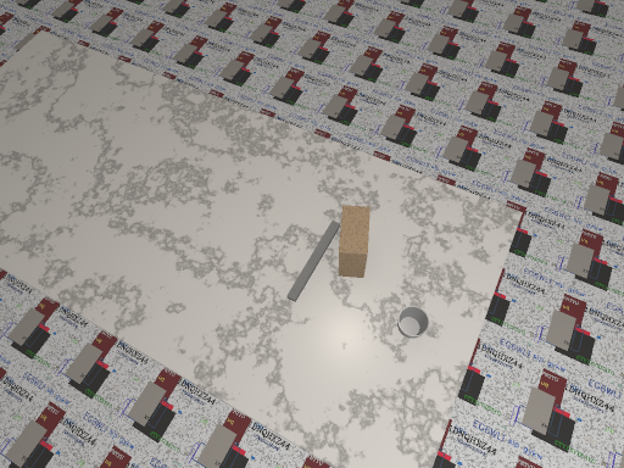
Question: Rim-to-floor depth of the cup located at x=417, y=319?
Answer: 0.051 meters

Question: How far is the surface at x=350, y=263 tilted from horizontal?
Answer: 90°

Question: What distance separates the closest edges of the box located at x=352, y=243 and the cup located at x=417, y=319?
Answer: 0.110 meters

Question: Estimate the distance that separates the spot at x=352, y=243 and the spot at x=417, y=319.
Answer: 0.220 meters

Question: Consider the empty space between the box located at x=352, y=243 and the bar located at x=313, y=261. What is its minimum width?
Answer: 0.013 meters

